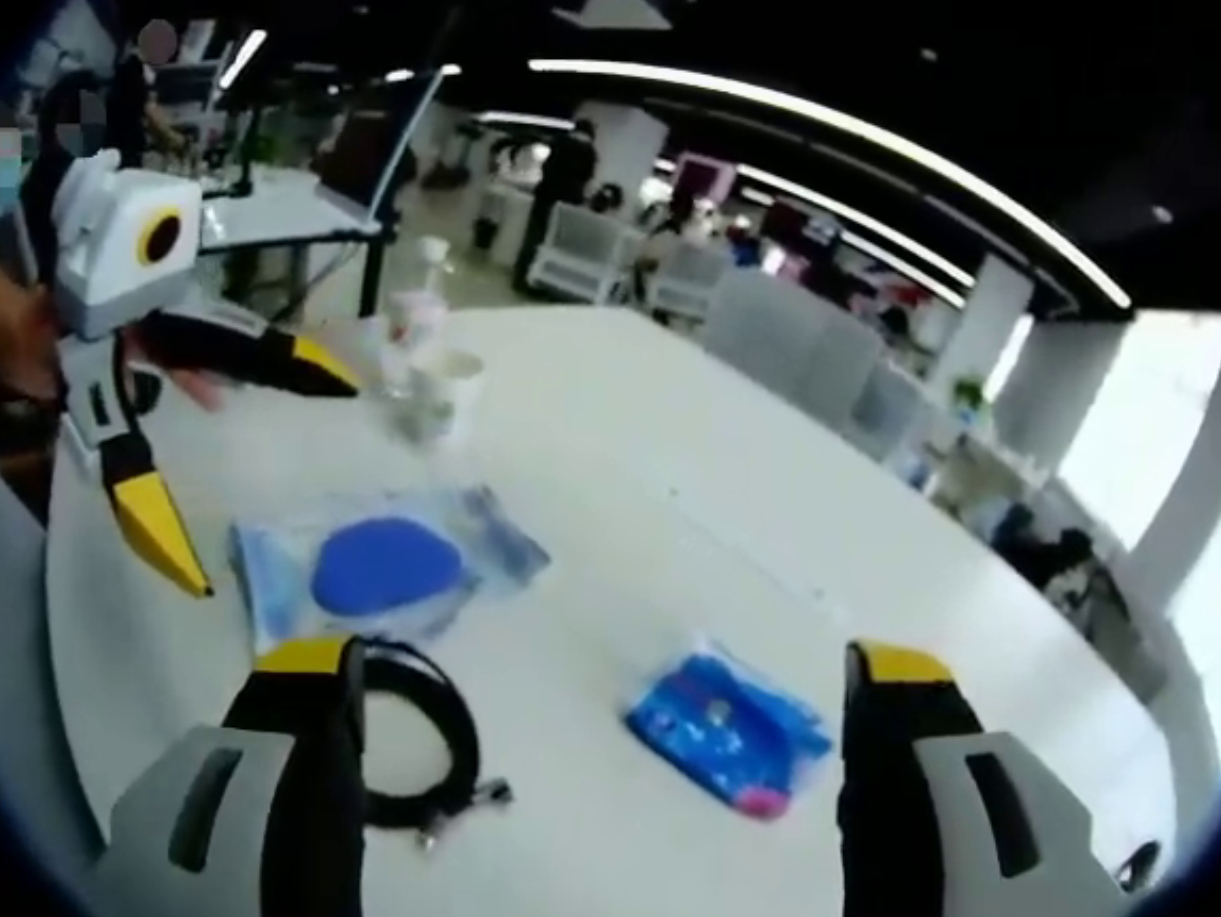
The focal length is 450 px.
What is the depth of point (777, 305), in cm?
115.6
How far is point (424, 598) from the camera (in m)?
0.276
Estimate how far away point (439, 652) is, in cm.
25.3
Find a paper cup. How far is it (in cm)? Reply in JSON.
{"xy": [441, 401], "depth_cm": 39.1}
